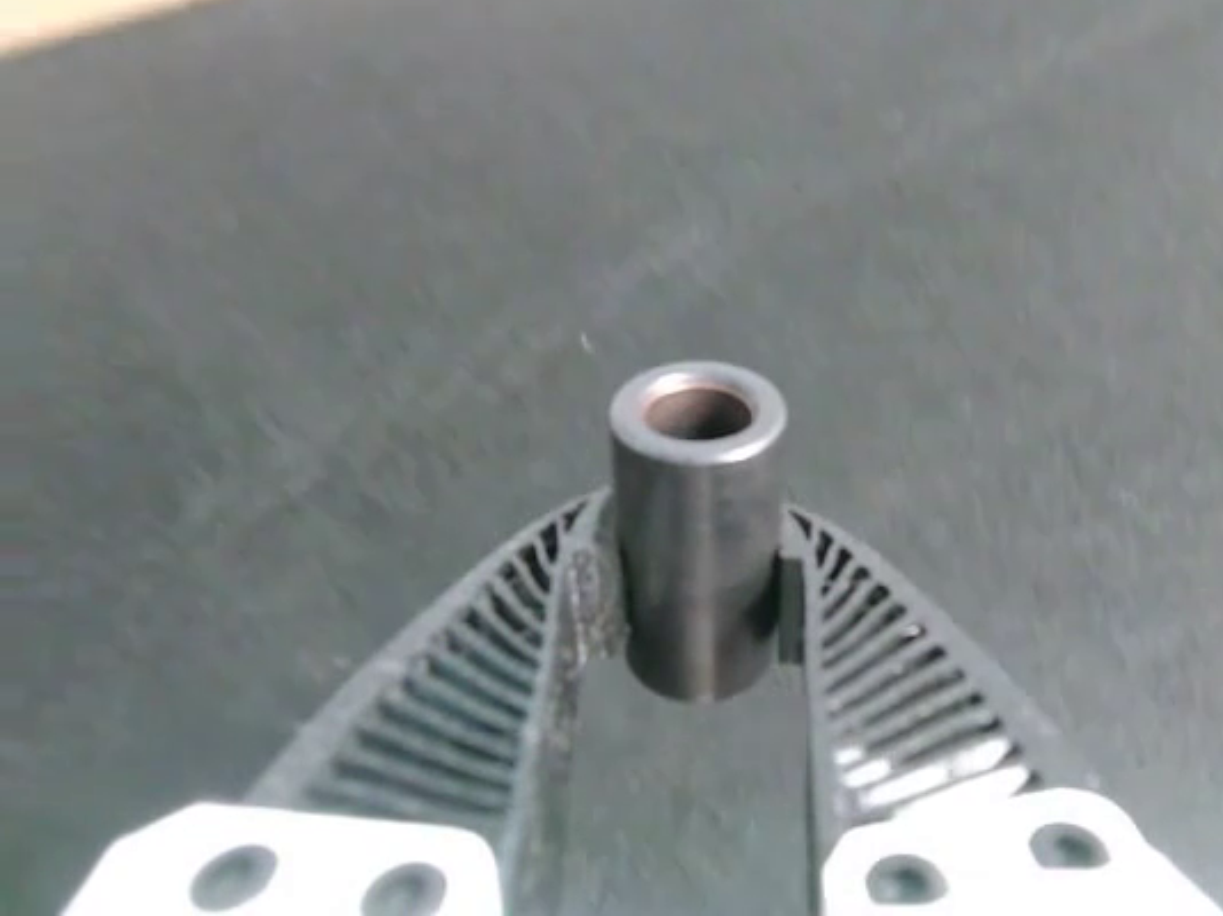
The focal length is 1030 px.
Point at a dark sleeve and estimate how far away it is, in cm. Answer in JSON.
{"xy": [695, 502], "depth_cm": 11.5}
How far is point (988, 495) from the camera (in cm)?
24.6
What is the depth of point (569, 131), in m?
0.321
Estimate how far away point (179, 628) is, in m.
0.213
